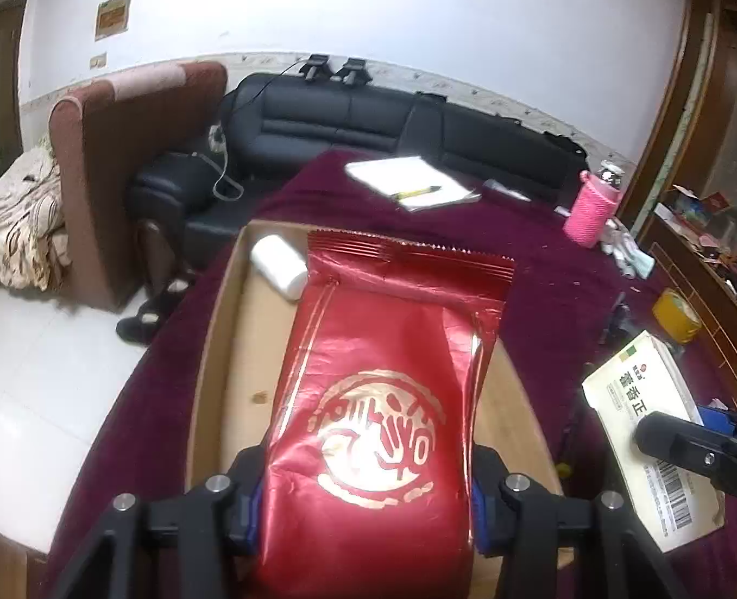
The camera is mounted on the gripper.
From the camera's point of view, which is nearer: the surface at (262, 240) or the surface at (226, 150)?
the surface at (262, 240)

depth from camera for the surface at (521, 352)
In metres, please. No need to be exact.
approx. 0.31 m

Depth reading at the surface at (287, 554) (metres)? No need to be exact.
approx. 0.06 m

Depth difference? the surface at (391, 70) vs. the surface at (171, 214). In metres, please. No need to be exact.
approx. 0.34 m

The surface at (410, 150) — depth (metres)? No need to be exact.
approx. 1.35 m

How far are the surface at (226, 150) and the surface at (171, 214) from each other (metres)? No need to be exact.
approx. 0.42 m

